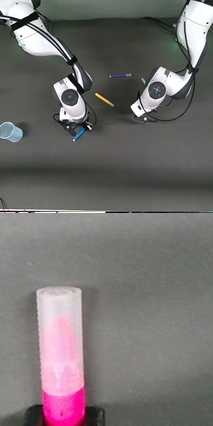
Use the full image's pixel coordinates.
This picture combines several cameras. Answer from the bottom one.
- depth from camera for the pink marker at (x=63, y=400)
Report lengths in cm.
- 14.1 centimetres, roughly.
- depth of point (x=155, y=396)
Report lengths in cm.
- Roughly 16.1 centimetres from the viewpoint.
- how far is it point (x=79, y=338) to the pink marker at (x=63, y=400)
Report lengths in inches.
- About 0.9 inches.
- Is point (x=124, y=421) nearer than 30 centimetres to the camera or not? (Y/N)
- Y
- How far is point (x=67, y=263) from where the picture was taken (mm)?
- Point (x=67, y=263) sits about 143 millimetres away.
